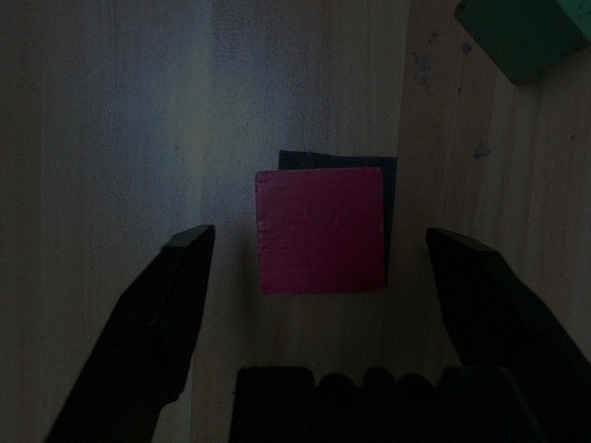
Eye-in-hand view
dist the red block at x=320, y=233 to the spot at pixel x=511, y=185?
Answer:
about 9.4cm
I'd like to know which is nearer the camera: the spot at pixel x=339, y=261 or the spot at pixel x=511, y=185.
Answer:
the spot at pixel x=339, y=261
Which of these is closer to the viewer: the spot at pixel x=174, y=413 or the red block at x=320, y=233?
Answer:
the red block at x=320, y=233
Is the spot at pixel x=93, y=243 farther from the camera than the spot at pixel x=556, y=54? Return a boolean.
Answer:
true
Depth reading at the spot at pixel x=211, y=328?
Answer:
about 16.2cm
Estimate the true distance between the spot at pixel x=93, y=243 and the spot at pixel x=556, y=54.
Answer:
about 19.1cm
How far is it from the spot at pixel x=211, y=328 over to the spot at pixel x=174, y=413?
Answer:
about 4.5cm
